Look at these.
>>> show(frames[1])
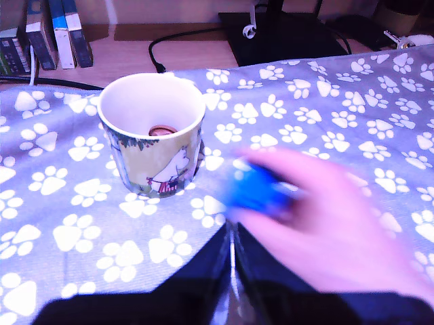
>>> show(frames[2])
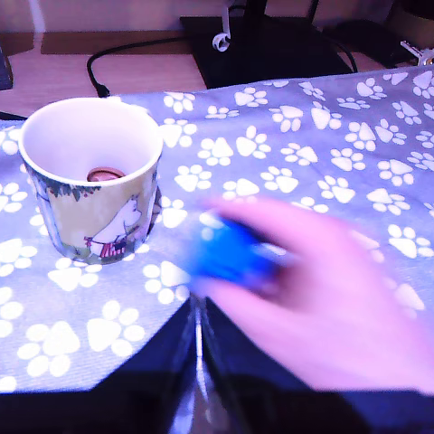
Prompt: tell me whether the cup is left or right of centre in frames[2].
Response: left

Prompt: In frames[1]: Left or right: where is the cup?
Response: left

